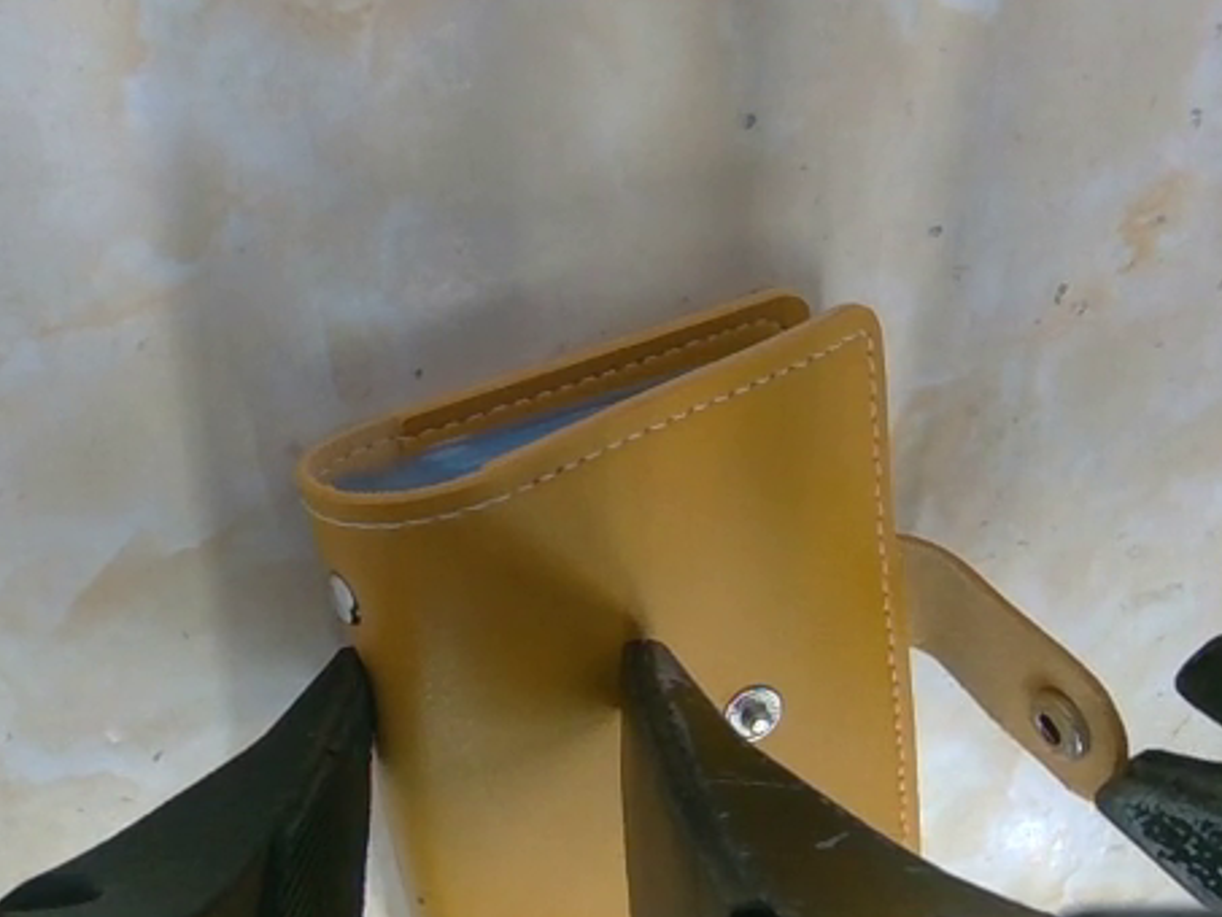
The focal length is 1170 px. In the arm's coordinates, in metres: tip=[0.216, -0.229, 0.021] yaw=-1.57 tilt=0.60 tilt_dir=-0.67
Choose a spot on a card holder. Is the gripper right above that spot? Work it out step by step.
Card holder: pixel (632, 494)
Spot straight below the gripper: (504, 672)
Gap right in the image ~ 0.012 m
Gap up in the image ~ 0.027 m
Image right, in the arm's axes = (cos(yaw), sin(yaw)) = (cos(-1.57), sin(-1.57)) = (0.001, -1.000)
Image up, in the arm's axes = (-sin(yaw), cos(yaw)) = (1.000, 0.001)
Move = gap right * image right + gap up * image up = 0.012 * (0.001, -1.000) + 0.027 * (1.000, 0.001) = (0.027, -0.012) m
Goal = tip + move = (0.216, -0.229) + (0.027, -0.012) = (0.243, -0.241) m
Length of the move = sqrt(0.027**2 + (-0.012)**2) = 0.030 m
Lined up (within 0.02 m)? 0.030 >= 0.02, so no
